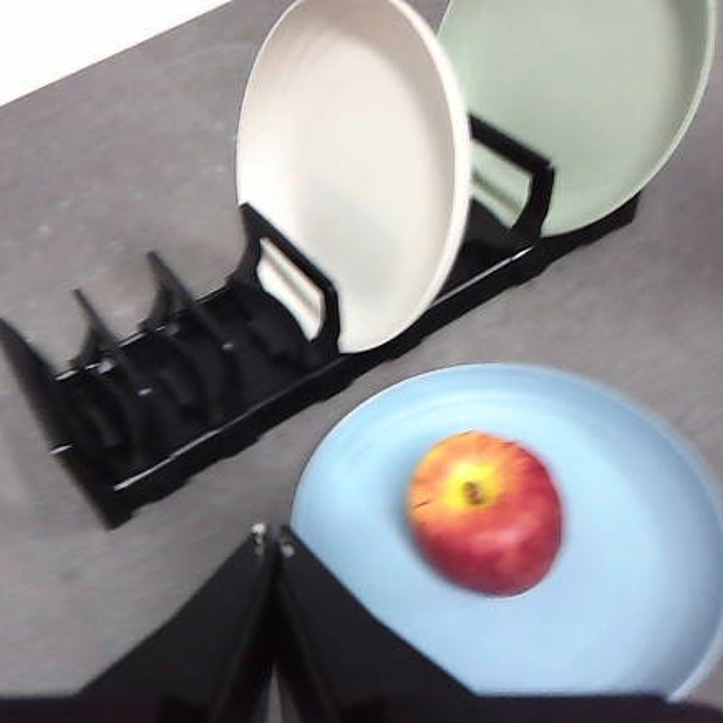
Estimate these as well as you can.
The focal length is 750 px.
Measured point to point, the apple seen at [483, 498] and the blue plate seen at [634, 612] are 8.4 centimeters apart.
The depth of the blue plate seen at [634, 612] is 34.7 centimeters.
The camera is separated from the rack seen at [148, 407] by 45.9 centimeters.
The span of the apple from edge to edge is 7.4 centimeters.
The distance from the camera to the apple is 35.6 centimeters.
